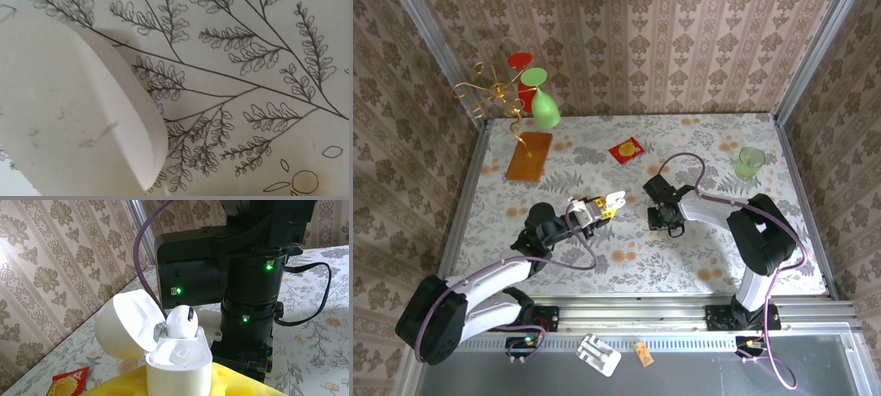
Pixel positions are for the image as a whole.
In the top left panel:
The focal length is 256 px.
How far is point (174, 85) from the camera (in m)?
0.09
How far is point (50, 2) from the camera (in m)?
0.09
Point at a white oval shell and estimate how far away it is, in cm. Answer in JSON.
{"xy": [76, 119], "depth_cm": 6.4}
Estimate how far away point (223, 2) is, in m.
0.08
